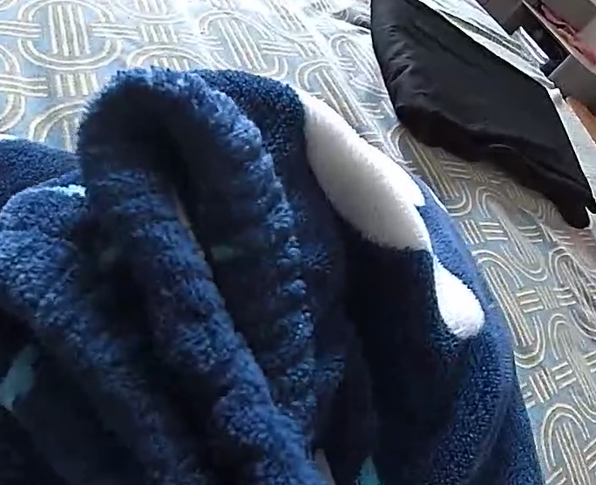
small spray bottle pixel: not in frame
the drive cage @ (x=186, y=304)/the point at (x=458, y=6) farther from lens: drive cage not visible
the point at (x=148, y=283) camera distance: 9.5 cm
camera depth of the point at (x=160, y=195): 10.3 cm
